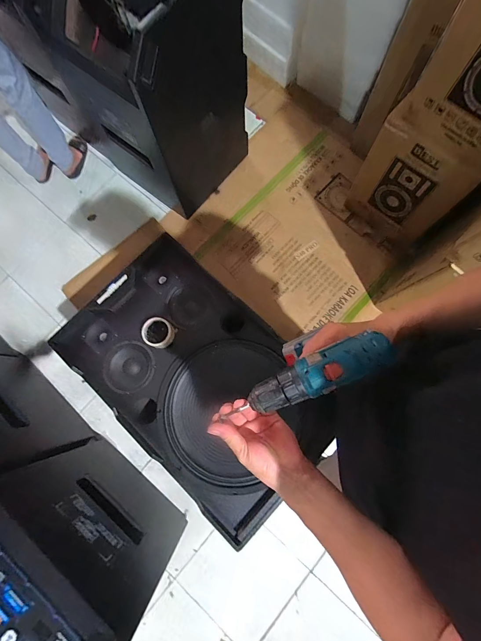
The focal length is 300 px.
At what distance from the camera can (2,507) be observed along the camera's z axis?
0.728 metres

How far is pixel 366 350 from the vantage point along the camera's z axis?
1.172 ft

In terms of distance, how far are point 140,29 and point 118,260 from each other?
0.891 meters

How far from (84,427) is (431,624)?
54.91 inches

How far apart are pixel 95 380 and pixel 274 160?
1555 millimetres

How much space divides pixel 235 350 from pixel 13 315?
4.379 ft

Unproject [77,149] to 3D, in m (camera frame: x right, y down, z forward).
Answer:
(-0.893, -0.934, 1.629)

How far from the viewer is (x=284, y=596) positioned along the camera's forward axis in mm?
1232

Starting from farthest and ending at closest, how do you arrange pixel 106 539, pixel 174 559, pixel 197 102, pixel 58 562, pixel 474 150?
1. pixel 174 559
2. pixel 197 102
3. pixel 474 150
4. pixel 106 539
5. pixel 58 562

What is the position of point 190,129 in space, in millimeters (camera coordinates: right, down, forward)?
(-196, -747, 1167)

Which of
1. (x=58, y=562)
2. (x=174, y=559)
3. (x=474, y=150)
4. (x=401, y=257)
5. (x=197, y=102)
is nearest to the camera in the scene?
(x=58, y=562)

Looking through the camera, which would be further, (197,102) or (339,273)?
(339,273)

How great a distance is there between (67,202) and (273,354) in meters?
1.482

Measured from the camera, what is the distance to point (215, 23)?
91.8 cm

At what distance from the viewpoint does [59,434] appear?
1.161 m

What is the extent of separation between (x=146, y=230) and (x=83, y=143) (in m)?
0.708

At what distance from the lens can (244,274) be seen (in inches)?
58.98

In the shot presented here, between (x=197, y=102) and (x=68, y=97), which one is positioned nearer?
(x=197, y=102)

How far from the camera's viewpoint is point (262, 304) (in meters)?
1.471

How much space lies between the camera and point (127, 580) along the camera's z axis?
0.795 metres

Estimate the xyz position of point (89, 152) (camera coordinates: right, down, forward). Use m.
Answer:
(-0.845, -0.938, 1.666)

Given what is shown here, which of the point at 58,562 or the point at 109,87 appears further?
the point at 109,87

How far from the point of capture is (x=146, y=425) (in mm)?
891
